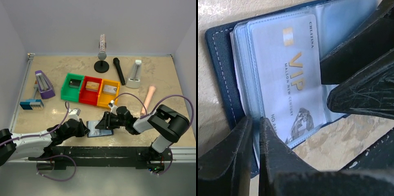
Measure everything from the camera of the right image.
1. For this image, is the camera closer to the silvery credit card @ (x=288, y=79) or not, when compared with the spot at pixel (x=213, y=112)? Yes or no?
No.
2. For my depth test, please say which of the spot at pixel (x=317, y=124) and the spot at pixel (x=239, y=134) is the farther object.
The spot at pixel (x=317, y=124).
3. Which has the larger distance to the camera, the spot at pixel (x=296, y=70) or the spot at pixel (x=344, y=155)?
That's the spot at pixel (x=344, y=155).
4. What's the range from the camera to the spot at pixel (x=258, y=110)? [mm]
Somewhere near 143 mm.
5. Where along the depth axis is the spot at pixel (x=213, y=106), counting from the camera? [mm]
Roughly 134 mm from the viewpoint.
